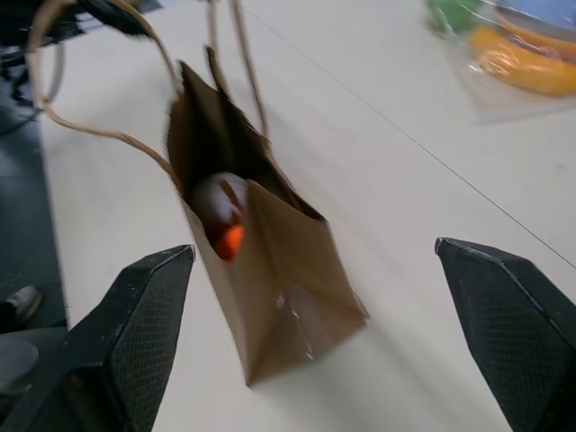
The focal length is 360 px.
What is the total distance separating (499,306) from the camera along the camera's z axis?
0.244 feet

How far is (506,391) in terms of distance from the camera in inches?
2.84

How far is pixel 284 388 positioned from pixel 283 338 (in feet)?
0.114

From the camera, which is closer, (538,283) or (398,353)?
(538,283)

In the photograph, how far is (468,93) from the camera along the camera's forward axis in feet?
1.424

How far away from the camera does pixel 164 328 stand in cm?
7.9

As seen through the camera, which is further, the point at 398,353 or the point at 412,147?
the point at 412,147

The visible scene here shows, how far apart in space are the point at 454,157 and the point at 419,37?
0.248 meters

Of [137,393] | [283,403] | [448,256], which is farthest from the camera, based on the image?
[283,403]

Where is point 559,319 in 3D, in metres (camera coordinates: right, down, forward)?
(0.047, 0.018, 0.060)

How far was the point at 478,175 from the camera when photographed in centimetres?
35.8

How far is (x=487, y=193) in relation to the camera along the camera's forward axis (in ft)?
1.128

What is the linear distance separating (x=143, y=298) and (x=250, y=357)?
7.44 inches

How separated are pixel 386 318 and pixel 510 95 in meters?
0.334

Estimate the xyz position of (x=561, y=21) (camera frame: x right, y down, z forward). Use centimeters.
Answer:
(32.3, -22.7, 41.0)

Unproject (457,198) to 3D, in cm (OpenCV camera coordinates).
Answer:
(16.9, -1.7, 34.3)

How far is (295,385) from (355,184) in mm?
200

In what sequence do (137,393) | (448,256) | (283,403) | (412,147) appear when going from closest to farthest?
(137,393) < (448,256) < (283,403) < (412,147)

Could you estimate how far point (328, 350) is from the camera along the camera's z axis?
0.262 m

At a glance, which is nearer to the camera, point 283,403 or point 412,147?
point 283,403

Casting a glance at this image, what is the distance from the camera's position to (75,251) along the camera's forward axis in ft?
1.157

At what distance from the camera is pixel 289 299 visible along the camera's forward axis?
11.25 inches
